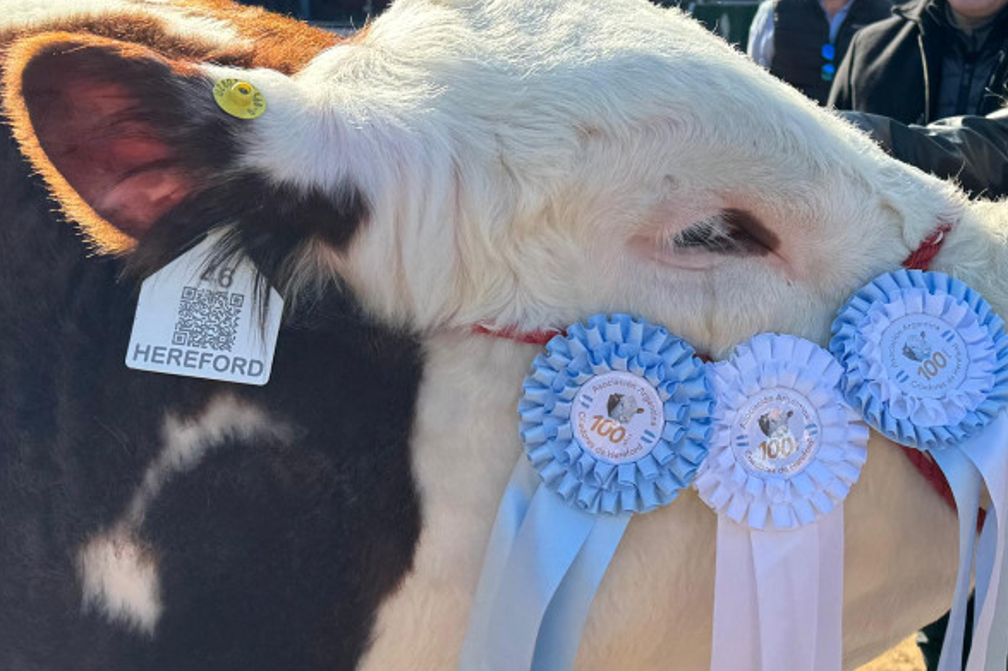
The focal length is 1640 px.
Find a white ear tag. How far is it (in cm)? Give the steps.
Location: (205, 320)
Edge pixels: (134, 325), (279, 316)
Apparent size = sqrt((279 - 134)^2 + (325 - 316)^2) = 145 px
Actual size: about 10.5 cm
Depth = focal length * actual size / apparent size = 1640 * 10.5 / 145 = 118.8 cm
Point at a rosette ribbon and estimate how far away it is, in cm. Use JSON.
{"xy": [553, 575], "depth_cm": 125.5}
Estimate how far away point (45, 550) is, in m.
1.201
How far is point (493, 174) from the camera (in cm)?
125.0
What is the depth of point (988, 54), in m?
2.692
